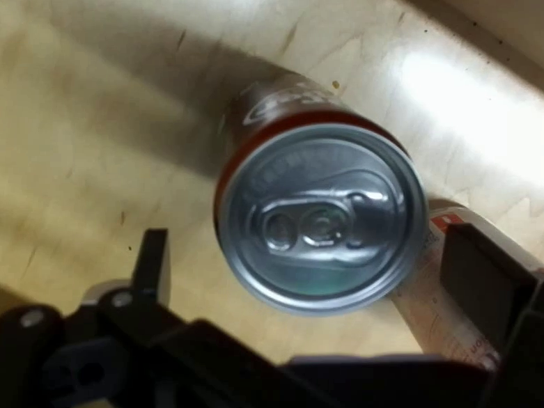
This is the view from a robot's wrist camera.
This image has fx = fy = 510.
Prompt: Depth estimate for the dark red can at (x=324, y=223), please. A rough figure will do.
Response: 14 cm.

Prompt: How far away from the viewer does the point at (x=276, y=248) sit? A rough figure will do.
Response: 14 cm.

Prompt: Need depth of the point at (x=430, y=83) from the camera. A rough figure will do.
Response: 23 cm.

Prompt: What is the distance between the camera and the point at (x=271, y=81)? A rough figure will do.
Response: 22 cm.

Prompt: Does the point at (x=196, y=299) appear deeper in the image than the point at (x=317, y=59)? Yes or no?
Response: Yes.

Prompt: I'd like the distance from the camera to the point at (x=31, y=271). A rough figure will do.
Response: 24 cm.

